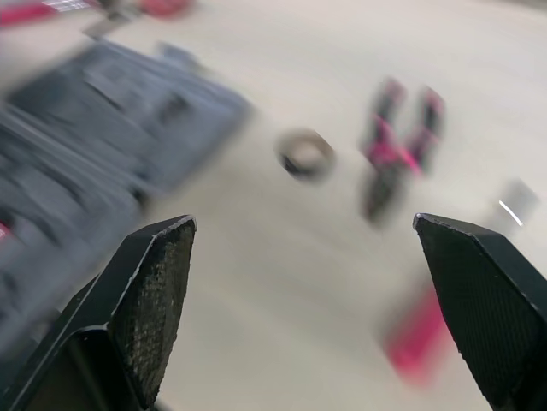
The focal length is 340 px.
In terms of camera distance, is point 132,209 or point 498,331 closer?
point 498,331

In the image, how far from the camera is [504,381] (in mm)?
63

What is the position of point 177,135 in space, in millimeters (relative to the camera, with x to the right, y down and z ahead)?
(-80, -56, 273)

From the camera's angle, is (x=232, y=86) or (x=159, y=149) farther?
(x=232, y=86)

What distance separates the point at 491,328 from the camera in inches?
2.62

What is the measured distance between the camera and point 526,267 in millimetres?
65

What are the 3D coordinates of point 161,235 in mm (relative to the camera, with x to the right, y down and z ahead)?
(-26, 7, 76)

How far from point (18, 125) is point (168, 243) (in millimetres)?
293

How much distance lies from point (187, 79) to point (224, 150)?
0.092 m

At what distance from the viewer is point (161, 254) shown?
0.241 ft

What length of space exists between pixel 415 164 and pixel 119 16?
398 mm

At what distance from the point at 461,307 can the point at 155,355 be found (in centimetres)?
6.8

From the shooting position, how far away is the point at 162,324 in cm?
7.3

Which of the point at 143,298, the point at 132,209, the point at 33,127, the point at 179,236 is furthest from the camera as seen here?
the point at 33,127

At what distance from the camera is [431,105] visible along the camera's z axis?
29.7 centimetres

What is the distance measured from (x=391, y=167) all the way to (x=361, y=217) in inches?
2.09

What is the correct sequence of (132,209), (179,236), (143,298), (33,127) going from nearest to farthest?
1. (143,298)
2. (179,236)
3. (132,209)
4. (33,127)

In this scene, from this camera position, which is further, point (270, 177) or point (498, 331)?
point (270, 177)

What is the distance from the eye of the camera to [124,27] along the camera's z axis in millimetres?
400

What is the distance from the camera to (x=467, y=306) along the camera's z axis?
0.243 ft

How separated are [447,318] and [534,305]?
27mm

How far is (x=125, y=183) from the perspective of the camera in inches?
9.56

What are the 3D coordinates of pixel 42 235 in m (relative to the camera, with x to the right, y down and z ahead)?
(-0.156, 0.021, 0.222)
